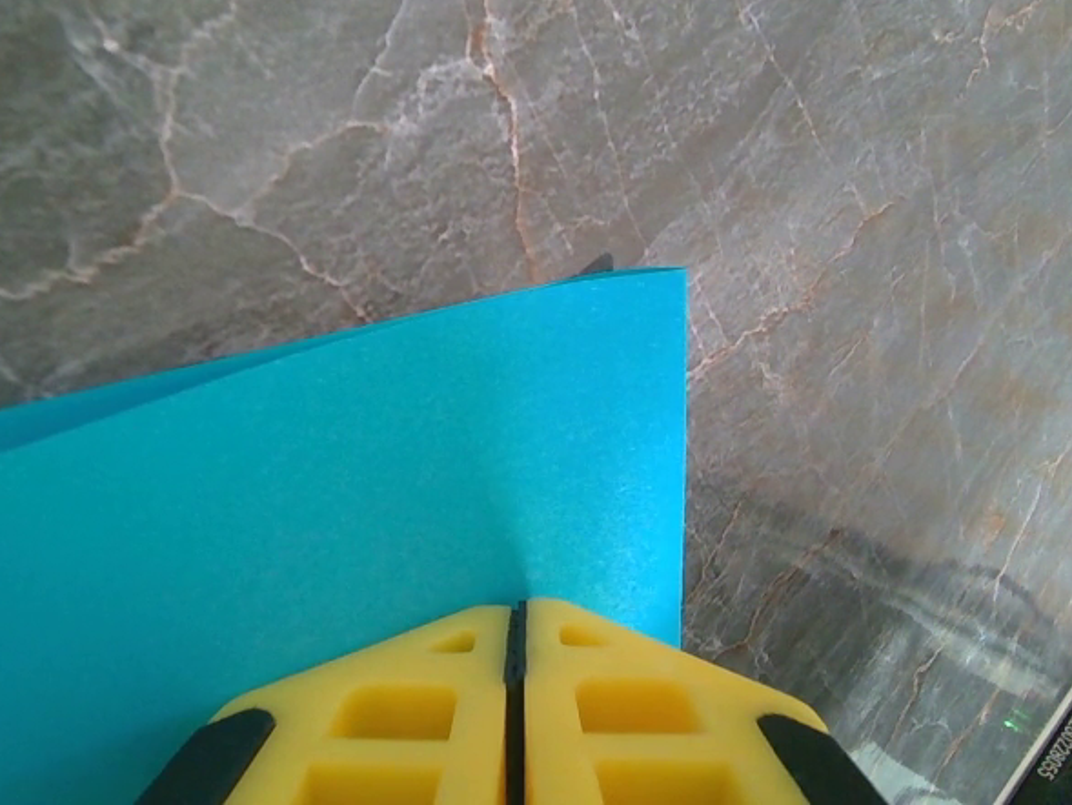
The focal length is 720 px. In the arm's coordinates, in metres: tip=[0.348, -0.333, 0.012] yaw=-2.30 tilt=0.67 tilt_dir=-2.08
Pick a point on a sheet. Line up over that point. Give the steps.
Sheet: pixel (293, 496)
Where the gripper would land: (509, 633)
Offset right in the picture: about -0.027 m
Offset up in the picture: about 0.030 m
Picture right, in the arm's axes = (cos(yaw), sin(yaw)) = (cos(-2.30), sin(-2.30)) = (-0.666, -0.746)
Picture up, in the arm's axes = (-sin(yaw), cos(yaw)) = (0.746, -0.666)
Move = offset right * picture right + offset up * picture up = -0.027 * (-0.666, -0.746) + 0.030 * (0.746, -0.666) = (0.040, 0.000) m
New position = tip + move = (0.348, -0.333) + (0.040, 0.000) = (0.388, -0.333) m
Length of the move = sqrt(0.040^2 + 0.000^2) = 0.040 m
Already lined up (within 0.02 m)? 0.040 >= 0.02, so no
